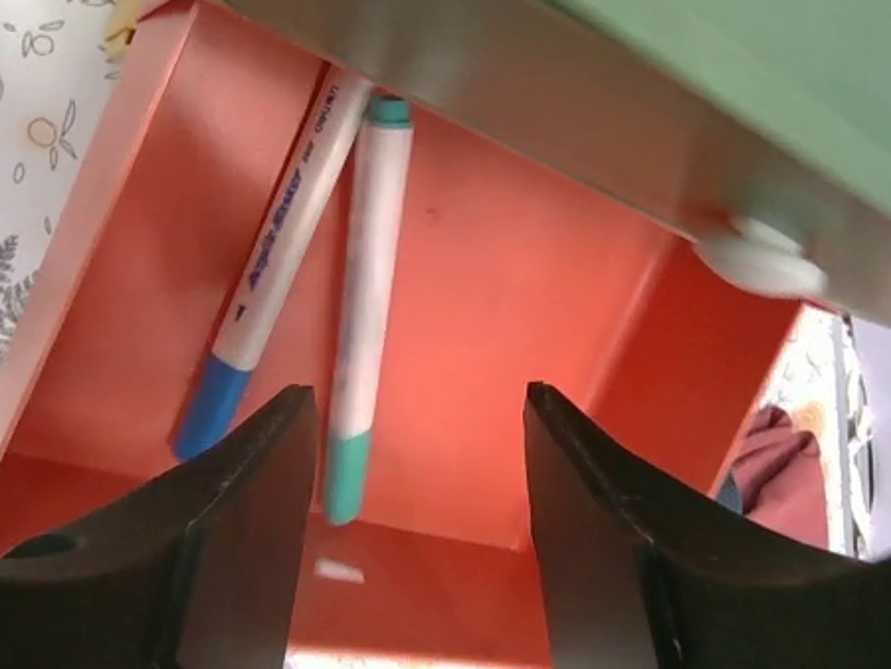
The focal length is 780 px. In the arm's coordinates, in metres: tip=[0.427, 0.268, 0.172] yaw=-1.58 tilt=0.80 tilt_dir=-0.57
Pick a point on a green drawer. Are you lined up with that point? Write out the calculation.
Green drawer: pixel (789, 18)
Going straight down, the gripper lands at: (294, 318)
Error right in the image ≈ -0.001 m
Error up in the image ≈ 0.061 m
Image right, in the arm's axes = (cos(yaw), sin(yaw)) = (cos(-1.58), sin(-1.58)) = (-0.009, -1.000)
Image up, in the arm's axes = (-sin(yaw), cos(yaw)) = (1.000, -0.009)
Move = error right × image right + error up × image up = -0.001 × (-0.009, -1.000) + 0.061 × (1.000, -0.009) = (0.061, 0.000) m
Target = tip + move = (0.427, 0.268) + (0.061, 0.000) = (0.488, 0.268) m
Distance to move = √(0.061² + 0.000²) = 0.061 m
Lined up (within 0.02 m)? 0.061 ≥ 0.02, so no
